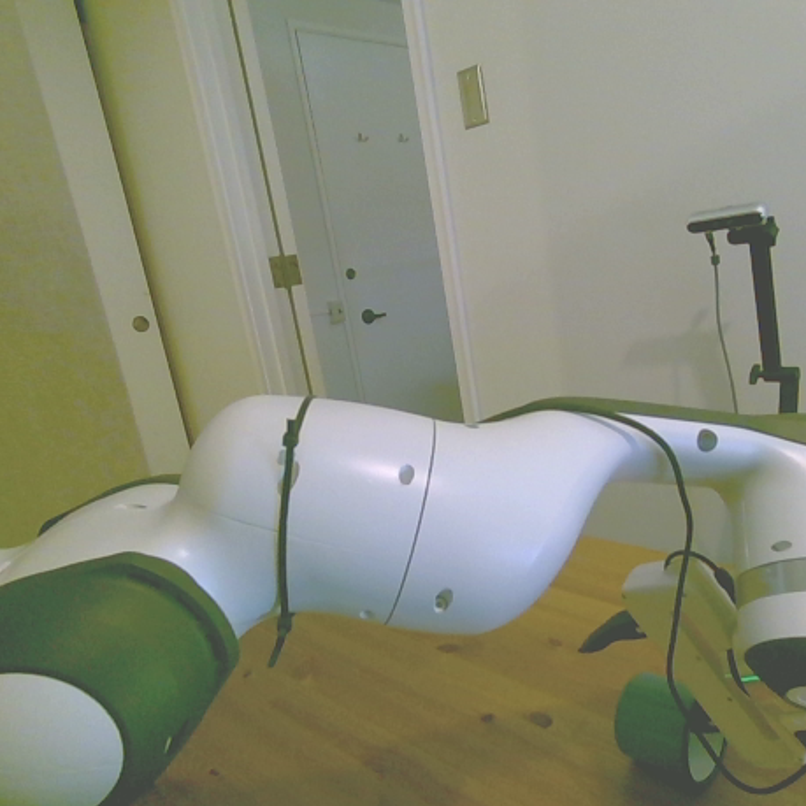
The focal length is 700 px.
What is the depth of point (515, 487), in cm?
33.8
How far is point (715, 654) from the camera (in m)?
0.551
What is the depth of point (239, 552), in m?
0.307
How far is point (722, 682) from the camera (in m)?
0.558
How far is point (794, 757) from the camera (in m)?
0.549
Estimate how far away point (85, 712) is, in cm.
25.7
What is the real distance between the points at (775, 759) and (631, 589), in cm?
18.1
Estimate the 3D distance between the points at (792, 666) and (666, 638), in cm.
18.7
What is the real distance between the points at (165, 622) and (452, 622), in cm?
12.5
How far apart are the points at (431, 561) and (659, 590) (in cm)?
28.6
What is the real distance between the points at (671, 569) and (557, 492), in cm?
23.9
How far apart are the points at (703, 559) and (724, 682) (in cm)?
11.1
